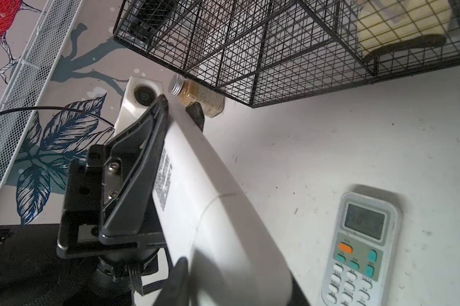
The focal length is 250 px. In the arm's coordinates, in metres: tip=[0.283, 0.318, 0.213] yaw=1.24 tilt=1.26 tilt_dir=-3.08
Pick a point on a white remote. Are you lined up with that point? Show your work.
White remote: pixel (366, 229)
Going straight down, the gripper lands at: (229, 269)
Error right in the picture ≈ -0.018 m (measured in the arm's xy plane; from this camera angle, the point appears right of the landing spot)
Error up in the picture ≈ 0.047 m
Picture right, in the arm's axes = (cos(yaw), sin(yaw)) = (cos(1.24), sin(1.24)) = (0.325, 0.946)
Picture up, in the arm's axes = (-sin(yaw), cos(yaw)) = (-0.946, 0.325)
Move = error right * picture right + error up * picture up = -0.018 * (0.325, 0.946) + 0.047 * (-0.946, 0.325) = (-0.050, -0.002) m
New position = tip + move = (0.283, 0.318) + (-0.050, -0.002) = (0.233, 0.316) m
Distance to move = sqrt((-0.050)^2 + (-0.002)^2) = 0.050 m
Lined up (within 0.02 m)? 0.050 >= 0.02, so no
